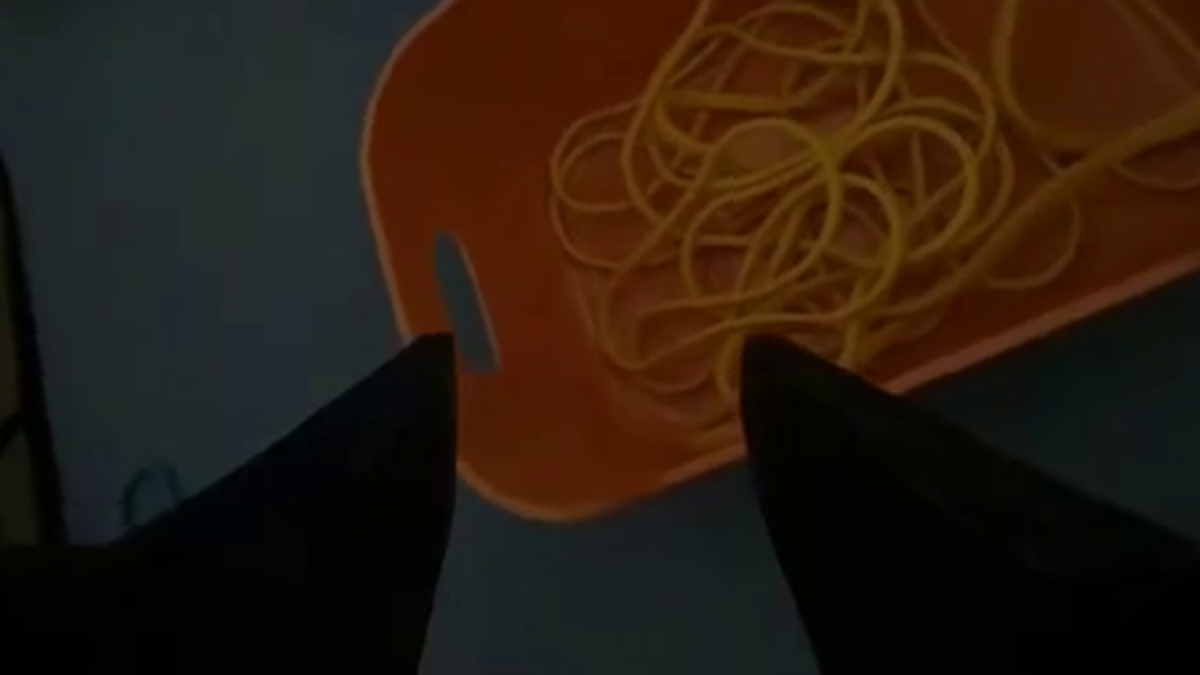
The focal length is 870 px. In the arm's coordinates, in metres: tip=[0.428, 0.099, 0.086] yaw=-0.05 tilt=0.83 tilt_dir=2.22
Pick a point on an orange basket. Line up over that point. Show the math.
Orange basket: at (540, 44)
Where the gripper would land: (825, 396)
Error right in the image ≈ -0.043 m
Error up in the image ≈ 0.075 m
Image right, in the arm's axes = (cos(yaw), sin(yaw)) = (cos(-0.05), sin(-0.05)) = (0.999, -0.050)
Image up, in the arm's axes = (-sin(yaw), cos(yaw)) = (0.050, 0.999)
Move = error right × image right + error up × image up = -0.043 × (0.999, -0.050) + 0.075 × (0.050, 0.999) = (-0.039, 0.077) m
New position = tip + move = (0.428, 0.099) + (-0.039, 0.077) = (0.389, 0.176) m
Distance to move = √((-0.039)² + 0.077²) = 0.086 m
Lined up before moving (within 0.02 m)? 0.086 ≥ 0.02, so no
